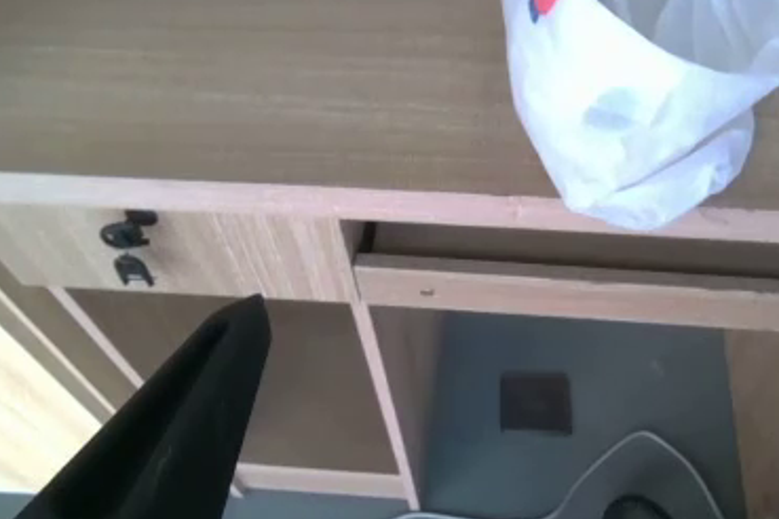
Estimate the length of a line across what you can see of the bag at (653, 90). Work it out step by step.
Physical size ≈ 15.7 cm
Edge pixels: (511, 90), (771, 90)
Size in the image = 771 - 511 = 260 px
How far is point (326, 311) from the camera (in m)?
1.123
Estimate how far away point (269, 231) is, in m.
0.516
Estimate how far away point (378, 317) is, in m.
0.665
